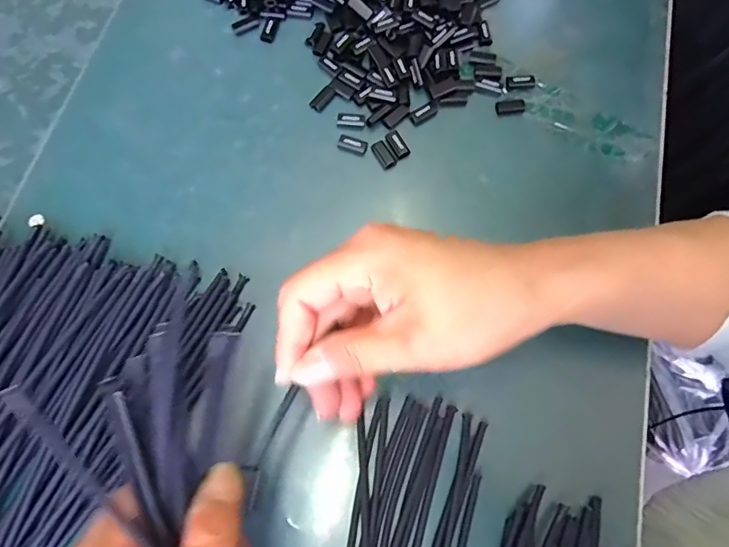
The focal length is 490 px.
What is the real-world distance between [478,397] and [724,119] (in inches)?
17.00

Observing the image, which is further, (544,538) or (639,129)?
(639,129)

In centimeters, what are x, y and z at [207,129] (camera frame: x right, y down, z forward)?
(-10.9, -10.0, 34.1)

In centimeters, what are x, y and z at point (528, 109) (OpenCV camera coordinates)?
(11.7, -11.7, 34.8)

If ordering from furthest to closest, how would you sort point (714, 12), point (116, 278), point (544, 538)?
1. point (714, 12)
2. point (116, 278)
3. point (544, 538)

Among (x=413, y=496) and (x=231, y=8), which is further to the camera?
(x=231, y=8)

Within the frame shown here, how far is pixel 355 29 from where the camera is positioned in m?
0.36

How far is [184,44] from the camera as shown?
0.37 m

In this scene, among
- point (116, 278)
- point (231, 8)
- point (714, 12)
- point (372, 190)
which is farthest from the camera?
point (714, 12)

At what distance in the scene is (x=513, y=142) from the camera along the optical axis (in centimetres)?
34.2

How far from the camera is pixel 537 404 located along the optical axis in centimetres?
28.0

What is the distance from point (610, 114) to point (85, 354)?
37.7cm

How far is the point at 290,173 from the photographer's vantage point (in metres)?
0.33

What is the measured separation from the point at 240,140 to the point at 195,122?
3.6cm

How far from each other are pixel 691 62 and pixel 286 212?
0.44 m

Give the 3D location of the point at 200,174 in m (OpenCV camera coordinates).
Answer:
(-0.111, -0.067, 0.329)

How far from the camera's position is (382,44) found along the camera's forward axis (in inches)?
13.93

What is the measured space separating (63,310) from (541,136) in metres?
0.33

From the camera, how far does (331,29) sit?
368mm

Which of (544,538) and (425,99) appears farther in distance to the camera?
(425,99)

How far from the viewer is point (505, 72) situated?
35.6 centimetres

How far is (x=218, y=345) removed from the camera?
0.28m

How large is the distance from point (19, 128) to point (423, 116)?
285 mm
